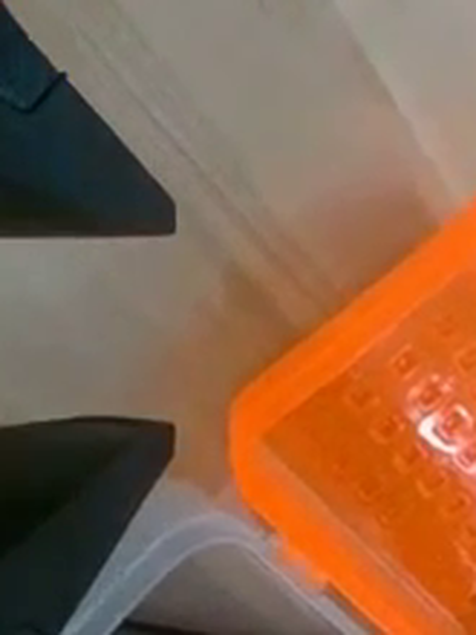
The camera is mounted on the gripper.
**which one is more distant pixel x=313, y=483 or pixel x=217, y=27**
pixel x=313, y=483

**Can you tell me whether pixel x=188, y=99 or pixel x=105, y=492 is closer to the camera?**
pixel x=105, y=492

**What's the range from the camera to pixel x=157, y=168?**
24.4 cm

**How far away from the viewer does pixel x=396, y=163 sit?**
27.7 cm

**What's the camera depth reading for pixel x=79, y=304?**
24.9 cm

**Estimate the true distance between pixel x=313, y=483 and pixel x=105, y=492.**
22.5 cm

